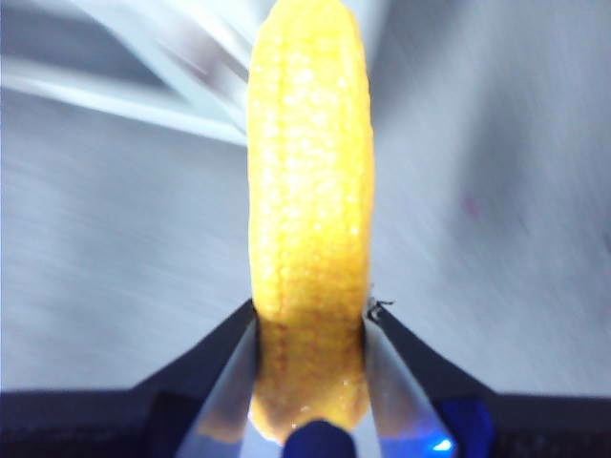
Question: Which object lies further away from the lens, the yellow corn near x=310, y=211 or the surface at x=578, y=114?
Answer: surface at x=578, y=114

Question: Compute the depth of the surface at x=371, y=80 in camera coordinates. In centimeters, please.
Answer: 36.5

Question: How distant is the surface at x=241, y=126 from the yellow corn near x=310, y=211? In centimeters, please.
Answer: 18.7

Question: What's the camera's distance to the surface at x=241, y=126? In centimeters, please.
Answer: 30.8

Question: Can you see whether the surface at x=226, y=378 or the surface at x=63, y=316 is farther from the camera?
Answer: surface at x=63, y=316

